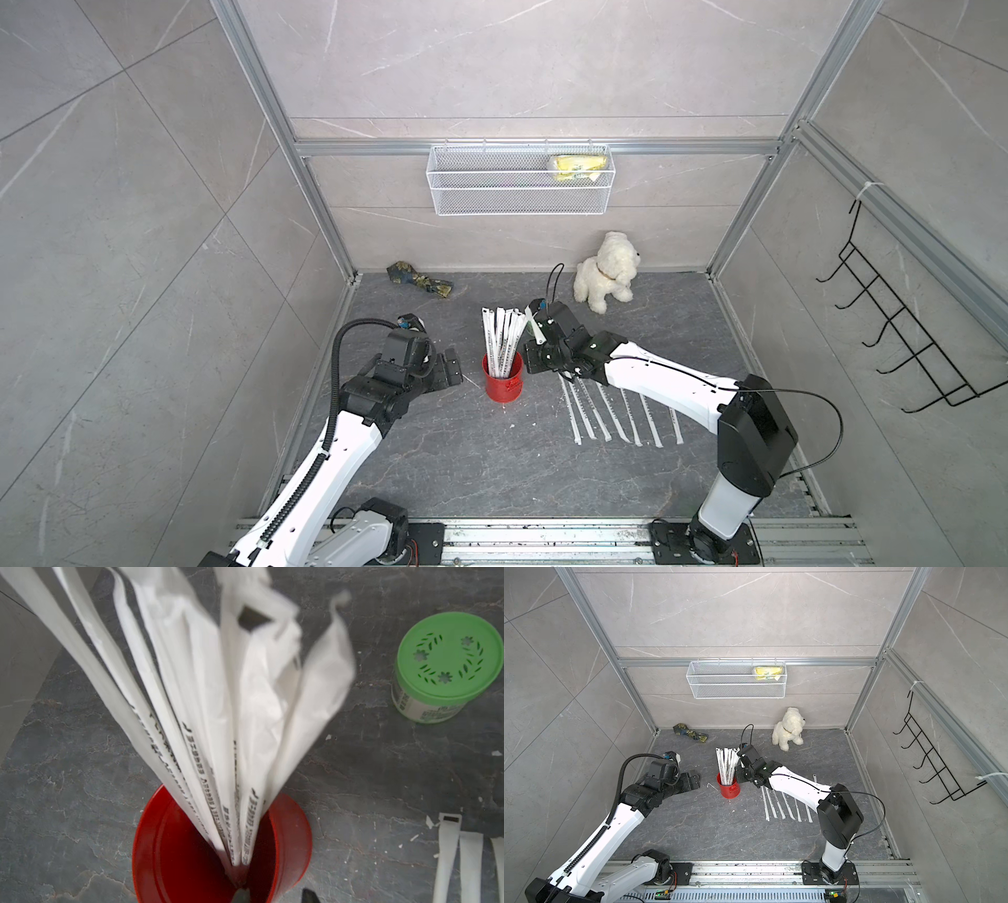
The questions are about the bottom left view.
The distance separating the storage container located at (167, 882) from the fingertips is 0.10 m.
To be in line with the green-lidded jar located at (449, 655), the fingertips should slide 0.13 m to the right.
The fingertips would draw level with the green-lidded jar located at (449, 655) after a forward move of 0.13 m.
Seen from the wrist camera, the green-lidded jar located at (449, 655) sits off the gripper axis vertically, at 0.07 m up.
